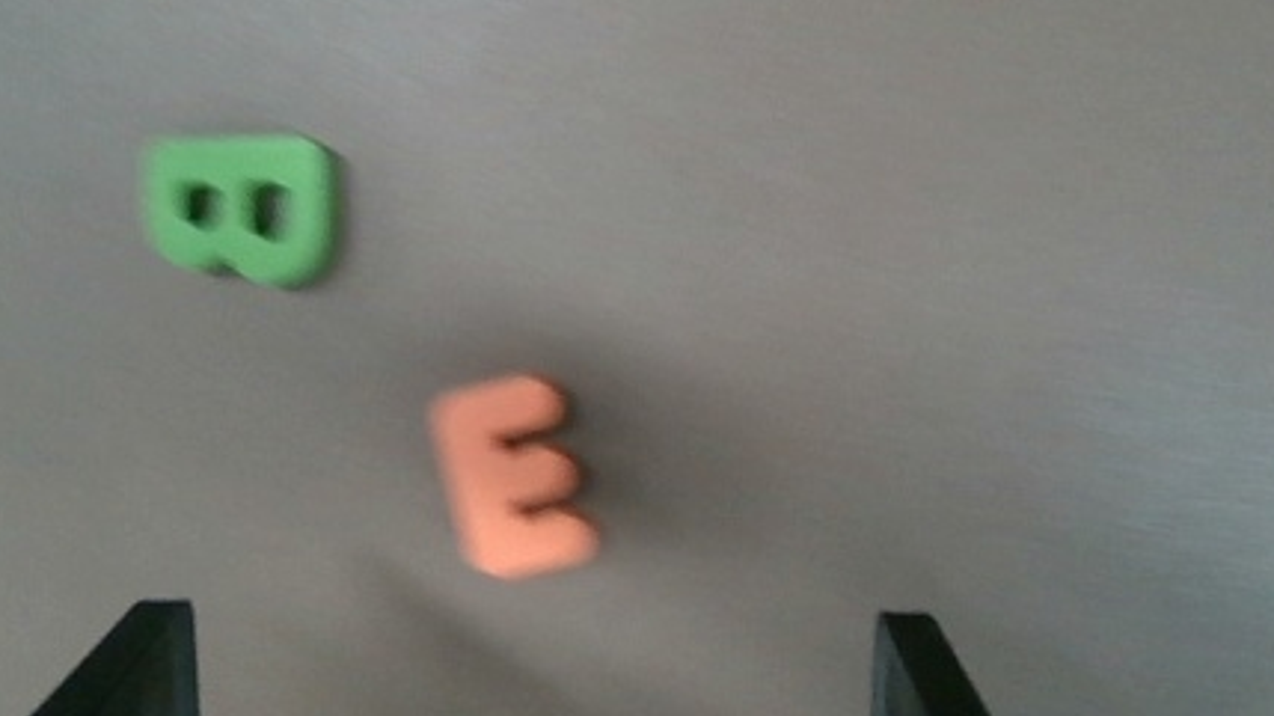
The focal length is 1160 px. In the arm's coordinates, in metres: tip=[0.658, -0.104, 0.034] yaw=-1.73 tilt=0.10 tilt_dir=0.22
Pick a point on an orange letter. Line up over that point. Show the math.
Orange letter: pixel (512, 482)
Going straight down, the gripper lands at: (559, 583)
Gap right in the image ~ -0.007 m
Gap up in the image ~ 0.019 m
Image right, in the arm's axes = (cos(yaw), sin(yaw)) = (cos(-1.73), sin(-1.73)) = (-0.159, -0.987)
Image up, in the arm's axes = (-sin(yaw), cos(yaw)) = (0.987, -0.159)
Move = gap right * image right + gap up * image up = -0.007 * (-0.159, -0.987) + 0.019 * (0.987, -0.159) = (0.020, 0.004) m
Goal = tip + move = (0.658, -0.104) + (0.020, 0.004) = (0.678, -0.100) m
Length of the move = sqrt(0.020**2 + 0.004**2) = 0.02040 m
Lined up to begin with (within 0.02 m)? 0.02040 >= 0.02, so no
